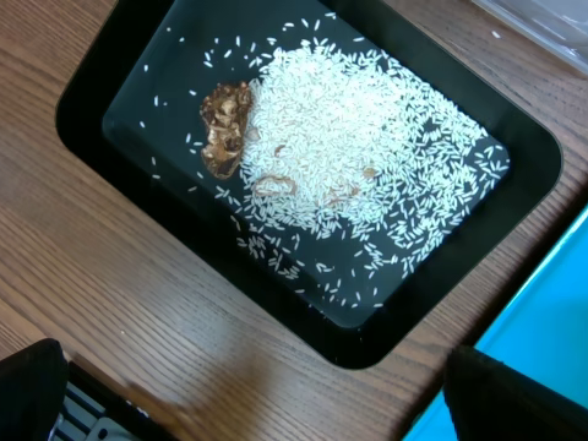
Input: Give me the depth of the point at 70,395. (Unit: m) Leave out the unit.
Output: 0.321
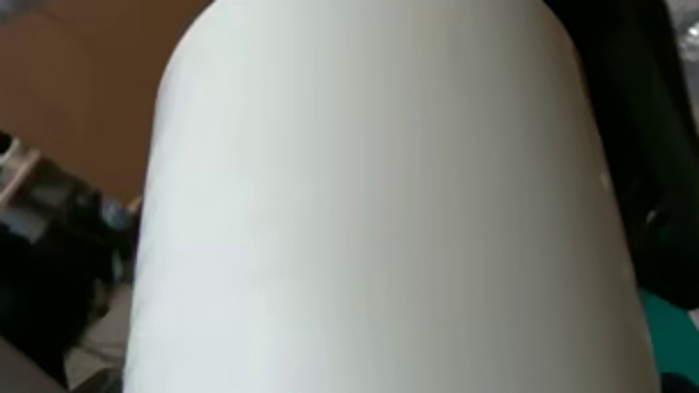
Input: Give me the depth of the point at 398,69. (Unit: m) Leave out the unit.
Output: 0.080
